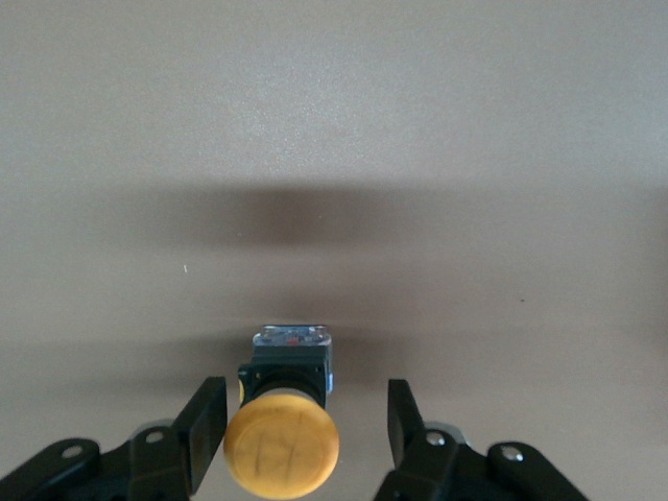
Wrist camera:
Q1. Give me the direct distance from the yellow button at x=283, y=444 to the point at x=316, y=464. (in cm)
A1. around 1.3 centimetres

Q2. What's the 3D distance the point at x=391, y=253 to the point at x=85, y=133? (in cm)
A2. around 15.2 centimetres

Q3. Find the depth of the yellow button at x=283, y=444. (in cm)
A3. around 13.0 centimetres

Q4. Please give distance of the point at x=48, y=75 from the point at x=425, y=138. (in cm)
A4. around 17.0 centimetres

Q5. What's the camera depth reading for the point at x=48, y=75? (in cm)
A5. around 17.6 centimetres

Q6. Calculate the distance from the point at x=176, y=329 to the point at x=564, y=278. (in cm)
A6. around 19.8 centimetres

